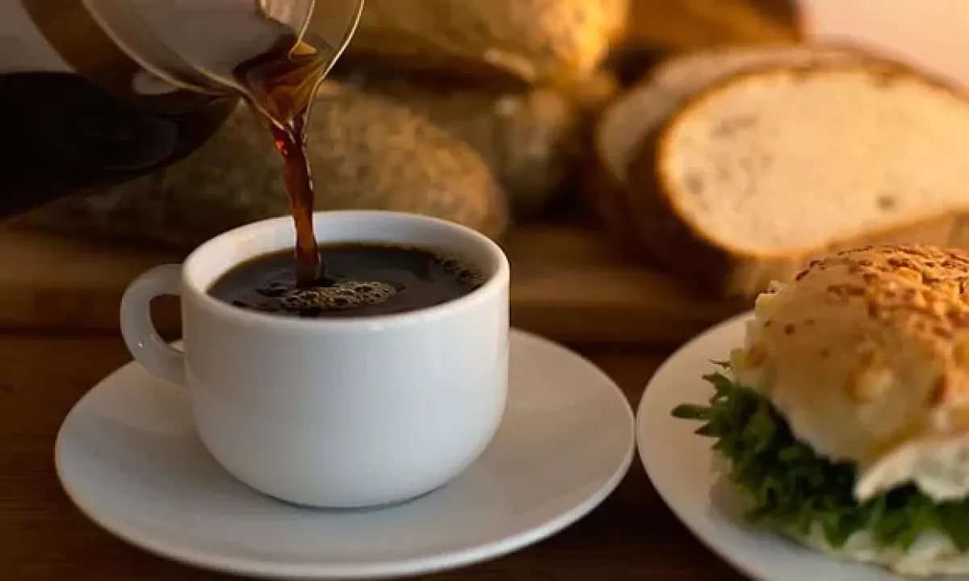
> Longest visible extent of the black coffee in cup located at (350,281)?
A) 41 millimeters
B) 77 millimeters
B) 77 millimeters
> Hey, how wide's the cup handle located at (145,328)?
20 millimeters
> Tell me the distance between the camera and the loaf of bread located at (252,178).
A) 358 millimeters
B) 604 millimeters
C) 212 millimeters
B) 604 millimeters
